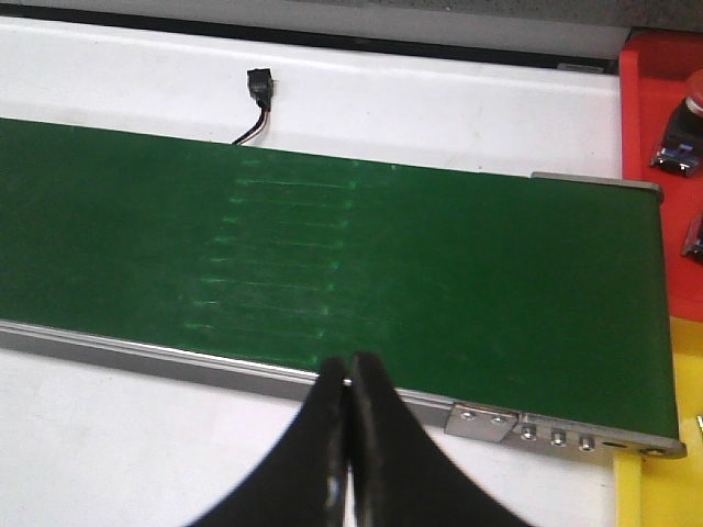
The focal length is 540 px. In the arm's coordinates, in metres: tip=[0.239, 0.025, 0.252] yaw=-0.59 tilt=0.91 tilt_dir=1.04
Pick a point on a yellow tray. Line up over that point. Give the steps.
Yellow tray: pixel (660, 491)
Going straight down, the gripper lands at: (391, 503)
Offset right in the image: about 0.154 m
Offset up in the image: about 0.011 m
Image right, in the arm's axes = (cos(yaw), sin(yaw)) = (cos(-0.59), sin(-0.59)) = (0.831, -0.556)
Image up, in the arm's axes = (-sin(yaw), cos(yaw)) = (0.556, 0.831)
Move = offset right * image right + offset up * image up = 0.154 * (0.831, -0.556) + 0.011 * (0.556, 0.831) = (0.134, -0.076) m
Goal = tip + move = (0.239, 0.025) + (0.134, -0.076) = (0.373, -0.051) m
Length of the move = sqrt(0.134^2 + (-0.076)^2) = 0.154 m
Lined up before the move (within 0.02 m)? 0.154 >= 0.02, so no
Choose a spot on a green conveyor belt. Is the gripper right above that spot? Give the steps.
Green conveyor belt: pixel (506, 291)
Going straight down, the gripper lands at: (391, 503)
Offset right in the image: about 0.072 m
Offset up in the image: about 0.107 m
Image right, in the arm's axes = (cos(yaw), sin(yaw)) = (cos(-0.59), sin(-0.59)) = (0.831, -0.556)
Image up, in the arm's axes = (-sin(yaw), cos(yaw)) = (0.556, 0.831)
Move = offset right * image right + offset up * image up = 0.072 * (0.831, -0.556) + 0.107 * (0.556, 0.831) = (0.119, 0.049) m
Goal = tip + move = (0.239, 0.025) + (0.119, 0.049) = (0.358, 0.074) m
Length of the move = sqrt(0.119^2 + 0.049^2) = 0.129 m
Lined up (within 0.02 m)? 0.129 >= 0.02, so no
